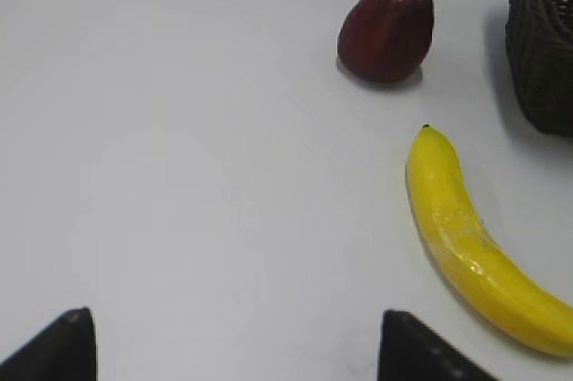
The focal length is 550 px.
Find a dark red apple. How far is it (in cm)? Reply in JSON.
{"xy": [385, 30], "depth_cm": 44.9}
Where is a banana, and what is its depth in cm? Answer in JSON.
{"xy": [484, 258], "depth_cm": 36.8}
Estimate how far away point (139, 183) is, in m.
0.44
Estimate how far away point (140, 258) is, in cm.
40.5
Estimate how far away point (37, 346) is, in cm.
9.9
